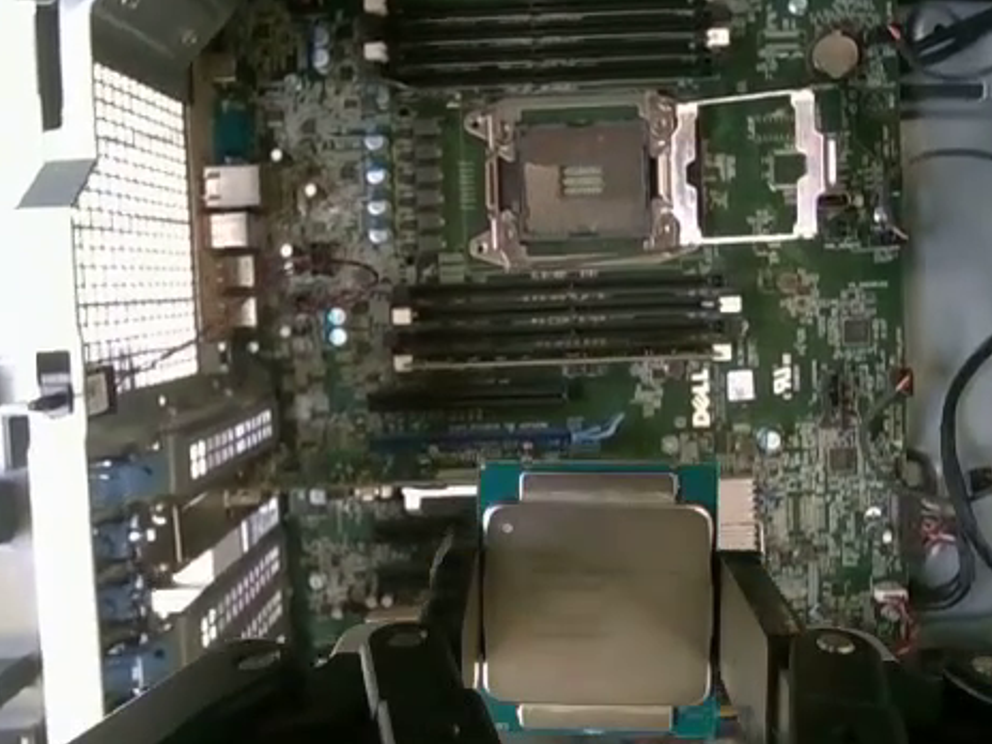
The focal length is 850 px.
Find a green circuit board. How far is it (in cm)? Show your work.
Pixel: (383, 174)
Edges: (270, 320), (900, 292)
Span in the image = sqrt((900 - 270)^2 + (320 - 292)^2) = 631 px
Real span: about 28.6 cm
Distance = focal length * real span / span in the image = 850 * 28.6 / 631 = 38.5 cm
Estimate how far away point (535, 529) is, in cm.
15.9
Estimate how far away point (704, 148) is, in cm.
37.9
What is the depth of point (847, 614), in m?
0.390
